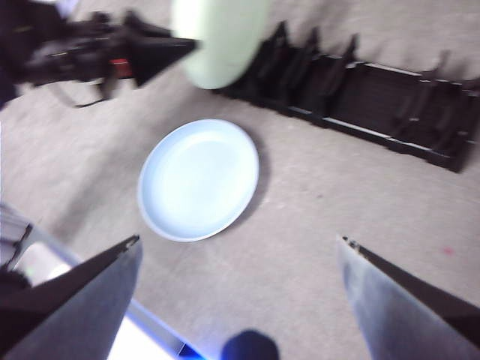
Operator: Hit the black rack @ (417, 114) sideways toward the nearest side edge of the frame. Which way is that, left or right?
Robot: right
Operator: Turn this picture through a full turn: is the black rack @ (417, 114) then on the right or left of it?
Robot: right
